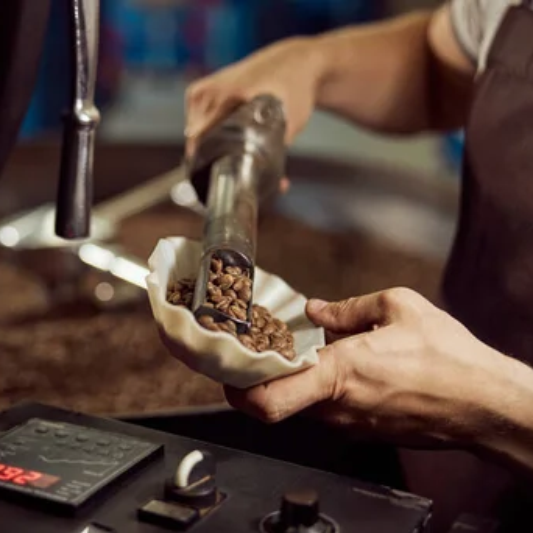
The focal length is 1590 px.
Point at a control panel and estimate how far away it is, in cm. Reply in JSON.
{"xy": [53, 463], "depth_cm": 86.8}
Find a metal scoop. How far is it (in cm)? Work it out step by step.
Location: (234, 204)
Edges: (215, 323), (256, 98)
Size in the image = √((256 − 215)² + (323 − 98)²) = 229 px
Actual size ≈ 15.8 cm
Distance from the camera = focal length × actual size / size in the image = 1590 × 15.8 / 229 = 109.7 cm
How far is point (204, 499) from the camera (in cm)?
83.4
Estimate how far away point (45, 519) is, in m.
0.826
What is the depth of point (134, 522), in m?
0.821
